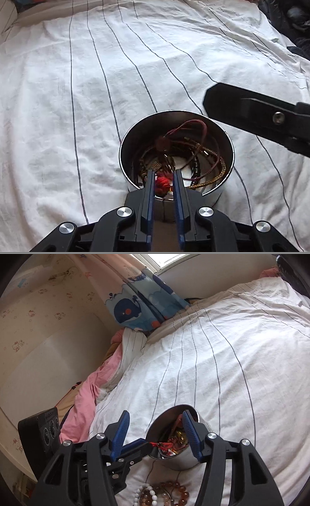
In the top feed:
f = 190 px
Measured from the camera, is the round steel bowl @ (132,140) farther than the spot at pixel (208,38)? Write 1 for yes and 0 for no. 0
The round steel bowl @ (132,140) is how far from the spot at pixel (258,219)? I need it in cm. 15.1
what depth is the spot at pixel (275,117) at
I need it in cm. 6.4
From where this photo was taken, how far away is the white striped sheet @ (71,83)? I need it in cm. 26.4
